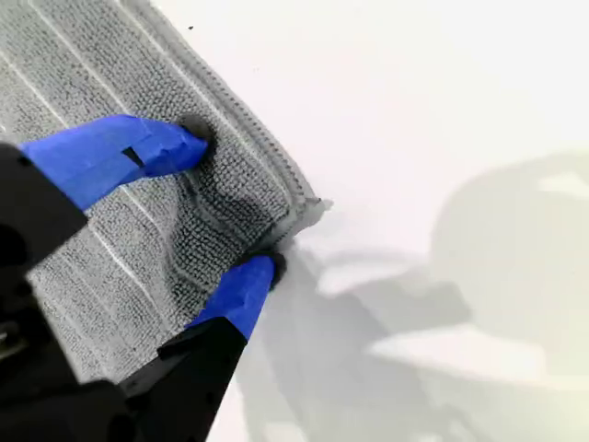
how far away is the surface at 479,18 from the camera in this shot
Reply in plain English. It's 109 millimetres away.
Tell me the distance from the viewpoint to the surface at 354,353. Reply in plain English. 159 millimetres.
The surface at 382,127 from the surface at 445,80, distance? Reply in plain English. It comes to 22 millimetres.
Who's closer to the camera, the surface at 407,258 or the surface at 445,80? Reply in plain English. It looks like the surface at 445,80 is nearer.
